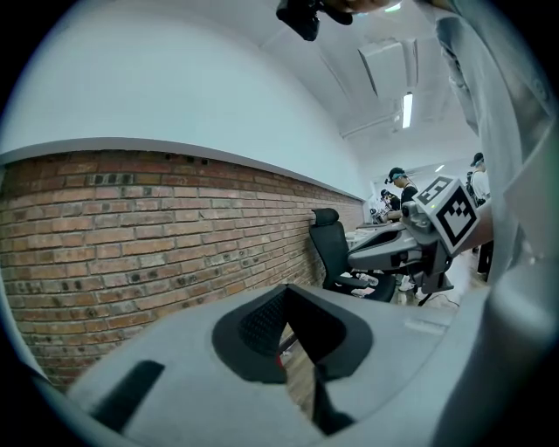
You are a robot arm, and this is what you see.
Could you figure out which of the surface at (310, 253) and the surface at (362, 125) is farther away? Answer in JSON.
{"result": "surface at (362, 125)"}
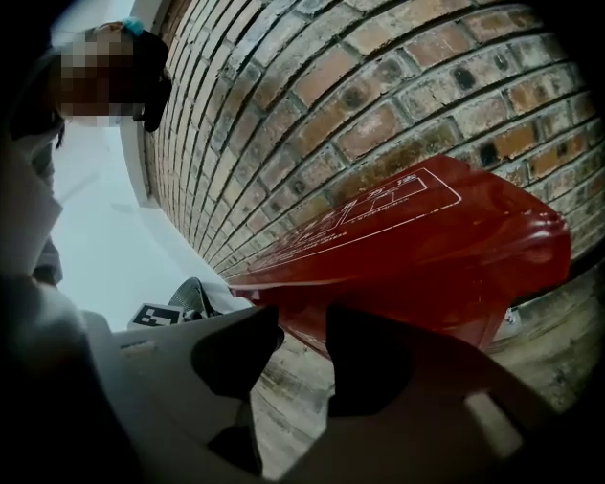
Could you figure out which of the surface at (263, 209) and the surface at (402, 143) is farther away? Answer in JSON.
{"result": "surface at (263, 209)"}
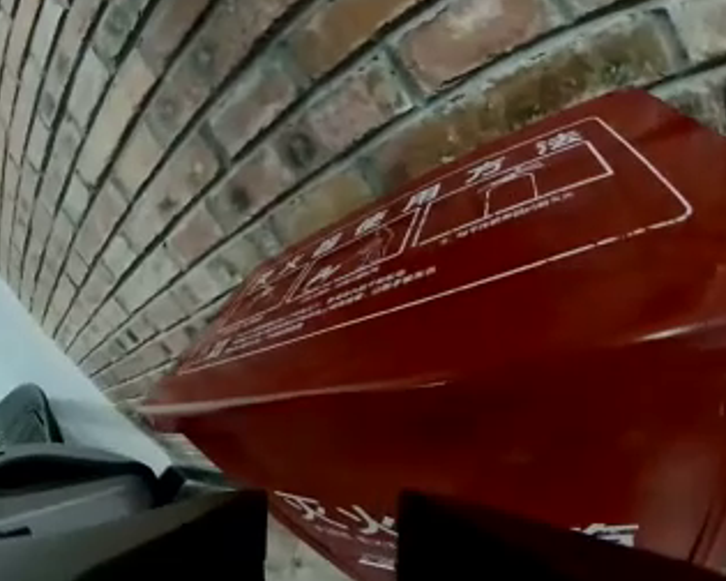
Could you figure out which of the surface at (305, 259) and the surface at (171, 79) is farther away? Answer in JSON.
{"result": "surface at (171, 79)"}
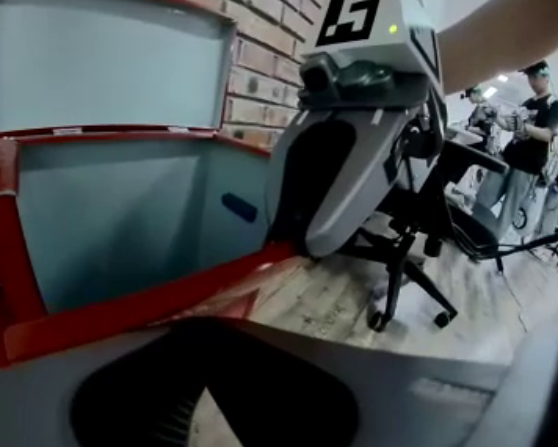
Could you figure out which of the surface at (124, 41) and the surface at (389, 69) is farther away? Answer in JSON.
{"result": "surface at (124, 41)"}
